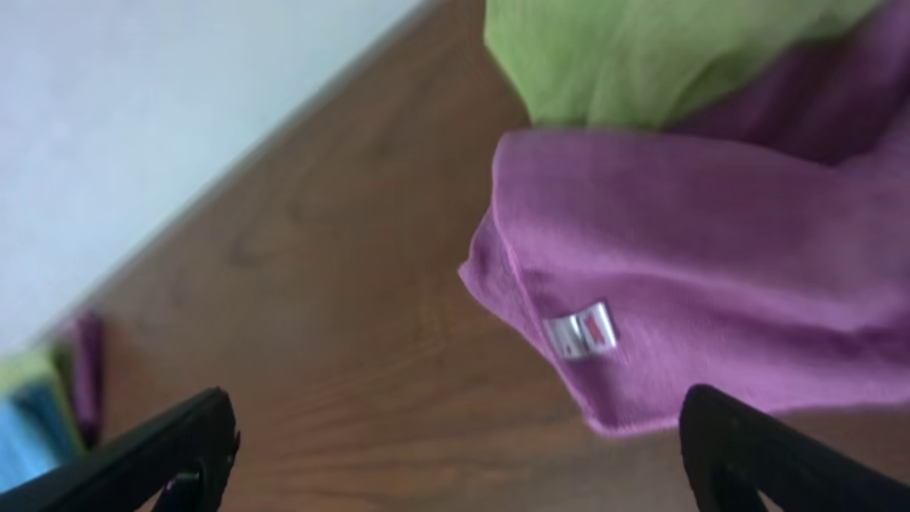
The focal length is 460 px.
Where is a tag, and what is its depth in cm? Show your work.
Pixel: (583, 336)
Edge pixels: (552, 344), (610, 325)
Size in pixels = sqrt((610 - 552)^2 + (344 - 325)^2) = 61 px
Actual size ≈ 3.0 cm
Depth = focal length * actual size / size in pixels = 460 * 3.0 / 61 = 22.6 cm
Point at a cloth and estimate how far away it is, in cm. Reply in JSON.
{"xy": [687, 59], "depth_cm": 21.1}
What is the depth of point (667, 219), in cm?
20.2
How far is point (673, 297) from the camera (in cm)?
20.2
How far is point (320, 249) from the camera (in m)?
0.375
